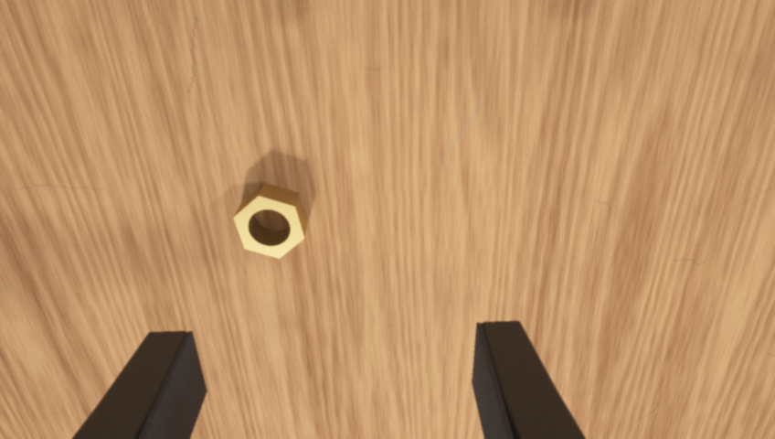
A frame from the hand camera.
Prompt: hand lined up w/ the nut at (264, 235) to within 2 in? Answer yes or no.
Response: Yes.

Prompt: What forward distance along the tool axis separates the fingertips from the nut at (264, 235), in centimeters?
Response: To be level with the nut at (264, 235), the gripper must still advance 5.9 cm.

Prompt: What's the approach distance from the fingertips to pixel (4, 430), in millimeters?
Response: The fingertips would draw even with pixel (4, 430) after a forward move of 64 mm.

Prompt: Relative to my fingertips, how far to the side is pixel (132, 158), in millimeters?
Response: Compared with the fingertips, pixel (132, 158) sits off to the side by 65 mm to the left.

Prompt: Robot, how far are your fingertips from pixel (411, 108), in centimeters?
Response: Pixel (411, 108) sits 7.6 cm from the gripper's fingertips.

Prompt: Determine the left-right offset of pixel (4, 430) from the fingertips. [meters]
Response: The lateral offset of pixel (4, 430) from the gripper fingertips is 0.143 m to the left.

